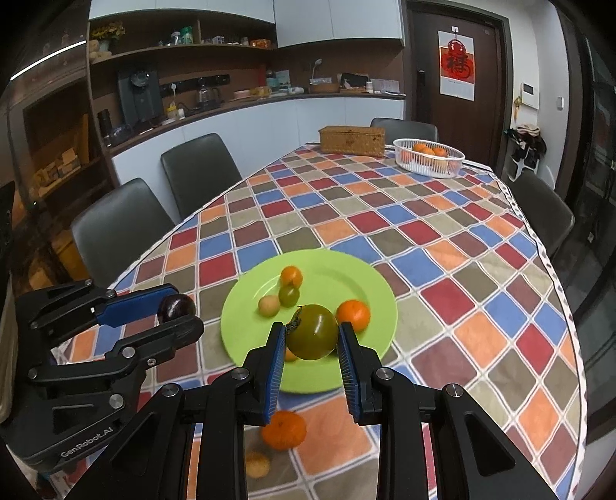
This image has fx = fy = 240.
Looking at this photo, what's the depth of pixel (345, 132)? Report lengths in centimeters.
Estimated at 79 cm.
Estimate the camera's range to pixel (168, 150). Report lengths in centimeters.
It's 83 cm away.
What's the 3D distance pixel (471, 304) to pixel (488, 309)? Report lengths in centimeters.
3 cm
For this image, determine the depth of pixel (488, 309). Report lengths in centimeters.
Close to 27 cm.
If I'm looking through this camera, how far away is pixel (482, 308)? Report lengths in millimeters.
Pixel (482, 308) sits about 275 mm away.
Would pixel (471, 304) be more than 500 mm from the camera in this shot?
no
